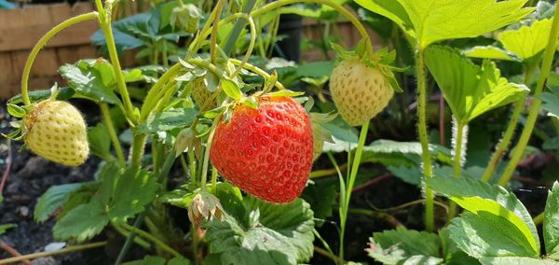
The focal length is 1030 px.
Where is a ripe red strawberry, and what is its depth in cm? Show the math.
Location: (265, 148)
Edge pixels: (265, 96), (266, 201)
Size in pixels = sqrt((266 - 265)^2 + (201 - 96)^2) = 105 px
Actual size: about 3.6 cm
Depth = focal length * actual size / size in pixels = 1030 * 3.6 / 105 = 35.3 cm
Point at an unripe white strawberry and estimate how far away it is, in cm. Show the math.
Location: (57, 132)
Edge pixels: (33, 109), (85, 160)
Size in pixels = sqrt((85 - 33)^2 + (160 - 109)^2) = 73 px
Actual size: about 2.8 cm
Depth = focal length * actual size / size in pixels = 1030 * 2.8 / 73 = 39.5 cm
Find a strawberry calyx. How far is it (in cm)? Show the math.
Location: (373, 60)
Edge pixels: (330, 43), (403, 71)
Size in pixels = sqrt((403 - 330)^2 + (71 - 43)^2) = 78 px
Actual size: about 2.9 cm
Depth = focal length * actual size / size in pixels = 1030 * 2.9 / 78 = 38.3 cm
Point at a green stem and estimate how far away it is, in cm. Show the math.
Location: (425, 142)
Edge pixels: (419, 48), (430, 230)
Size in pixels = sqrt((430 - 419)^2 + (230 - 48)^2) = 182 px
Actual size: about 7.7 cm
Depth = focal length * actual size / size in pixels = 1030 * 7.7 / 182 = 43.6 cm
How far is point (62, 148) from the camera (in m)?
0.395
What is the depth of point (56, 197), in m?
0.481
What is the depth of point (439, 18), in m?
0.388
